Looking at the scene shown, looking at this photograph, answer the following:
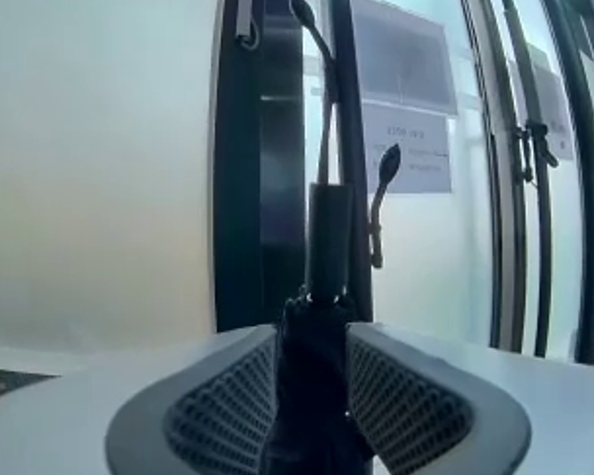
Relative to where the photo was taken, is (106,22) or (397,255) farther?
(397,255)

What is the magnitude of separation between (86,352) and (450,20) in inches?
47.77

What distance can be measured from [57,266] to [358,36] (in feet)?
2.500

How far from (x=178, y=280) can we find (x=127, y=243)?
0.104 m

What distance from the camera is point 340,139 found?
23.6cm

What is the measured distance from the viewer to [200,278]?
0.492m

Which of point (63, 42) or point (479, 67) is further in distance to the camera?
point (479, 67)

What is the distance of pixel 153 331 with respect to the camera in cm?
48.0

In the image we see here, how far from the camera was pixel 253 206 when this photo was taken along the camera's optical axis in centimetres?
45.5

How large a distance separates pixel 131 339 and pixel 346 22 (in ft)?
1.824

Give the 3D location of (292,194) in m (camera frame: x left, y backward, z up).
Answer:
(0.009, -0.530, 0.078)

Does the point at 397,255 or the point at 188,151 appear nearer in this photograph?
the point at 188,151

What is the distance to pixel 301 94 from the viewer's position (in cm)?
52.8

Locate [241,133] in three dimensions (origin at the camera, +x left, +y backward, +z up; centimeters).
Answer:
(8.8, -43.4, 15.9)

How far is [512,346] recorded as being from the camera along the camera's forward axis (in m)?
0.780

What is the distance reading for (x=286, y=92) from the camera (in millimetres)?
513

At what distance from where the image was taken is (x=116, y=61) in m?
0.420
